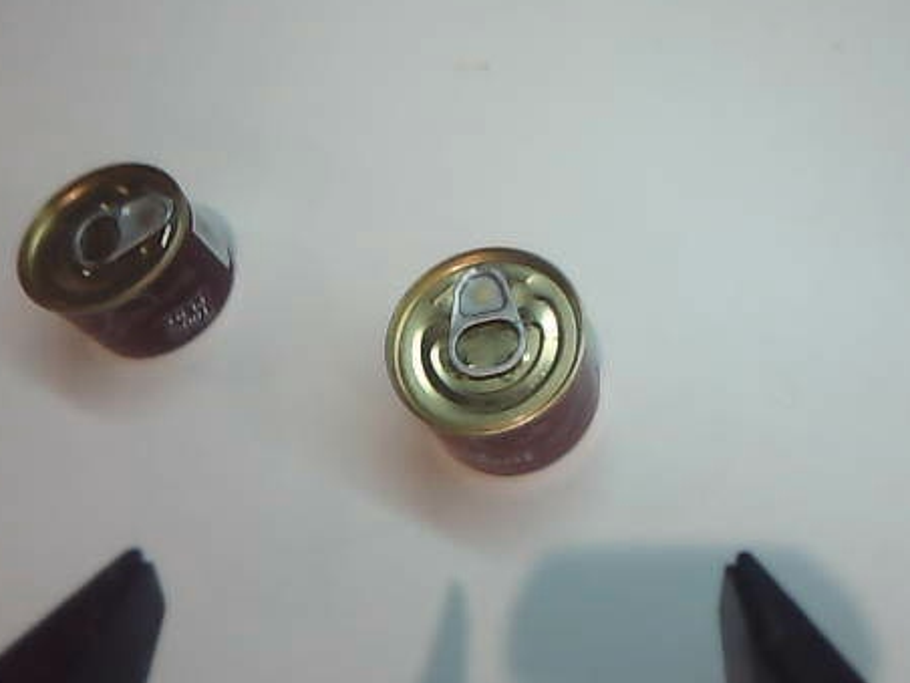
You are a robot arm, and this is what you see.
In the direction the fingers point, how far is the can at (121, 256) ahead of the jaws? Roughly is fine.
7 inches ahead.
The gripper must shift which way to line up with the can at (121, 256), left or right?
Going by the photo, left.
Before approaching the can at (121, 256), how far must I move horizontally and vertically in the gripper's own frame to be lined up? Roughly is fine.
It's 5 inches to the left and 3 inches down in the gripper's frame.
